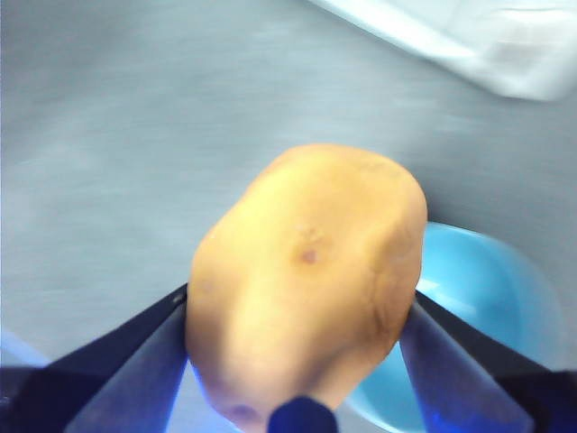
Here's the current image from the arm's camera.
Q1. Given the surface at [346, 391] and the surface at [107, 180], return the one farther from the camera.
A1. Probably the surface at [107, 180].

Q2. What is the Euclidean distance between the surface at [492, 285] and the tan-orange potato at [306, 280]?
A2. It comes to 8.2 inches.

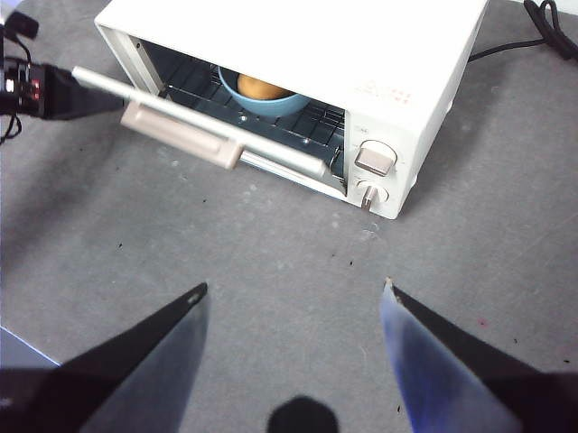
Q3. Given the potato at [261, 87] and the surface at [390, 309], return the one farther from the camera.
A3. Probably the potato at [261, 87].

Q4. What is the Euclidean distance between the surface at [273, 412] and the potato at [261, 87]?
A4. It comes to 13.0 inches.

